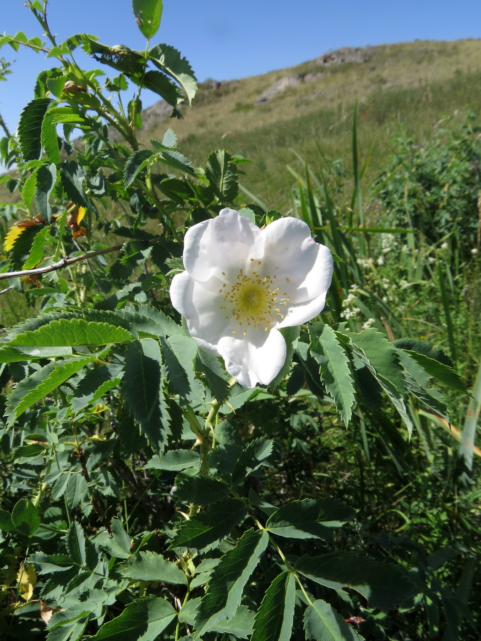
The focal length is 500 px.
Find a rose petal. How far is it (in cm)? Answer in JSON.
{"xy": [200, 312], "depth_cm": 15.0}
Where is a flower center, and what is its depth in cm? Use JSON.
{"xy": [253, 300], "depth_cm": 16.9}
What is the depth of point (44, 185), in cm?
17.5
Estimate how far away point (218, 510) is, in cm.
15.5
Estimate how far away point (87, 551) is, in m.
0.17
